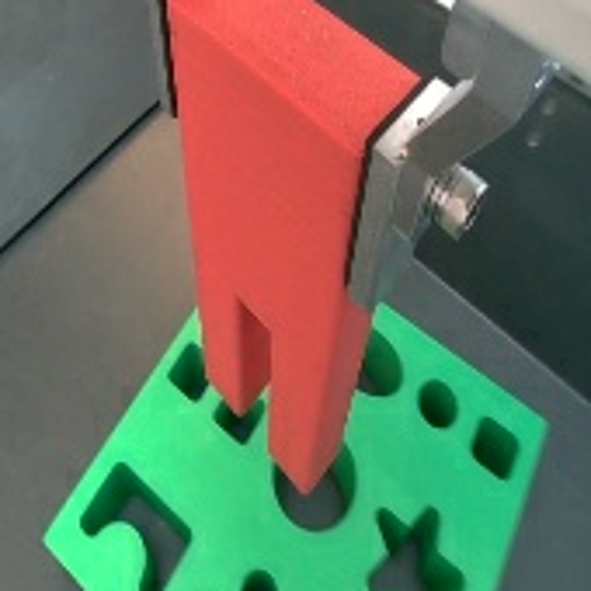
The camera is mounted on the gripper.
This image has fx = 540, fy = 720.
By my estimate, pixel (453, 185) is 4.3 inches from the camera.
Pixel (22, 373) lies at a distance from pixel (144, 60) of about 10.2 inches.
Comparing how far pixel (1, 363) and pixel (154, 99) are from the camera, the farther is pixel (154, 99).
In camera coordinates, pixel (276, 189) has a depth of 5.5 inches.
